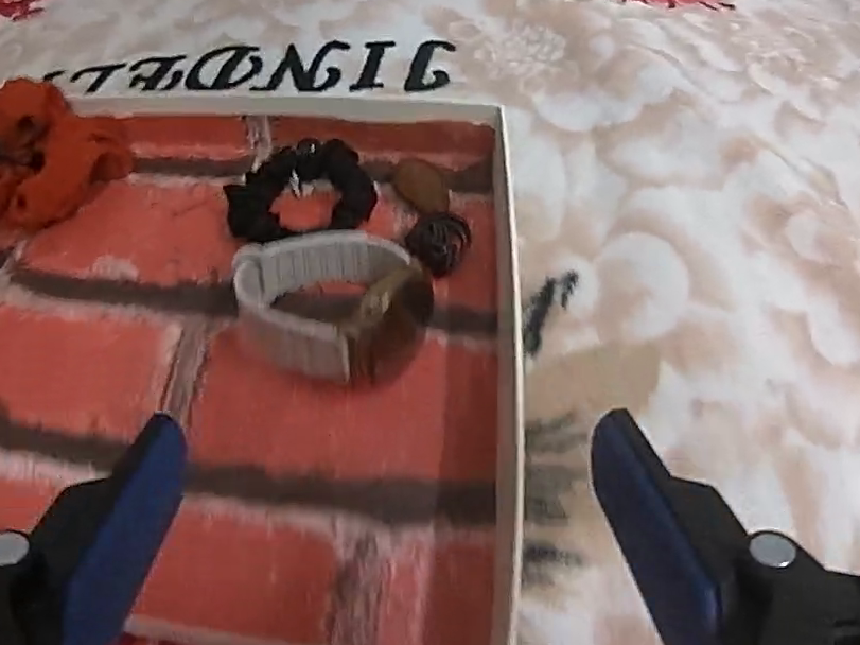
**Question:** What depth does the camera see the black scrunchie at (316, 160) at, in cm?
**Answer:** 30.1

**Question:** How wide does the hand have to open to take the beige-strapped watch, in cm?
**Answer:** 6.9

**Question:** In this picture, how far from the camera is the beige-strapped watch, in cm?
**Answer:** 21.9

